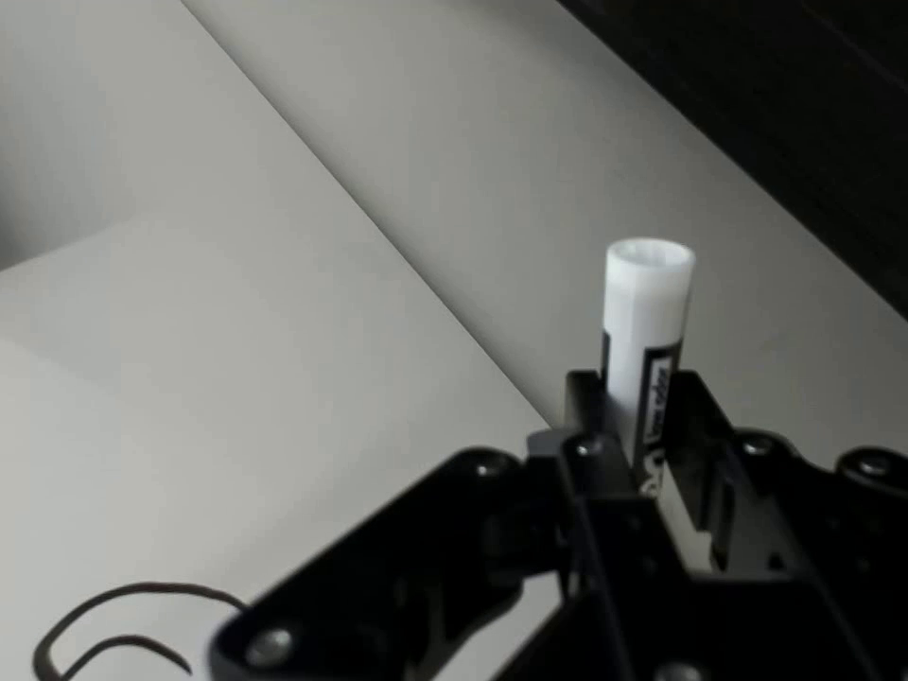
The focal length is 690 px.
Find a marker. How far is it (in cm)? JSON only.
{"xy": [648, 263], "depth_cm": 14.3}
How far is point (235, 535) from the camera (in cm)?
31.3
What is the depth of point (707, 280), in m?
0.771
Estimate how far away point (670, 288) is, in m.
0.143
